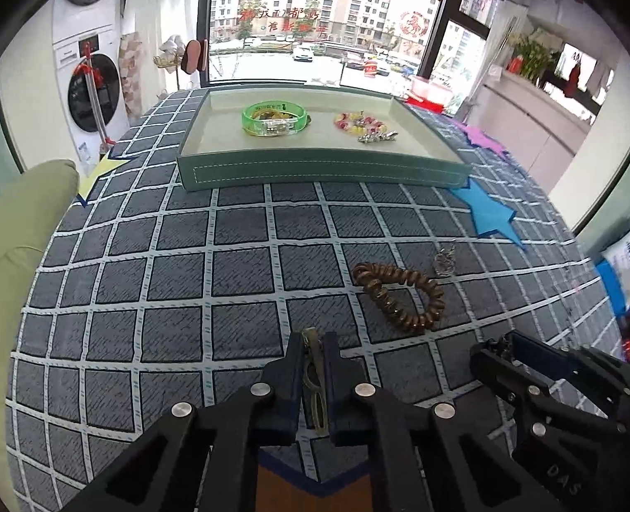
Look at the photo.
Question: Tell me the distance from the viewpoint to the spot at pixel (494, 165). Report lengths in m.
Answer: About 0.350 m.

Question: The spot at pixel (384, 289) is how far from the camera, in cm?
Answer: I'd estimate 13.3 cm.

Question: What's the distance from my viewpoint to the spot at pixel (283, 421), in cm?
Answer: About 6.5 cm from the camera.

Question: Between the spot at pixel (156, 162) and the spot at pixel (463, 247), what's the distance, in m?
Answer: roughly 0.305 m

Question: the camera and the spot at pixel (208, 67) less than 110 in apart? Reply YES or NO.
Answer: YES.

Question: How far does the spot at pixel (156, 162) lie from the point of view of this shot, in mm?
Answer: 214 mm.

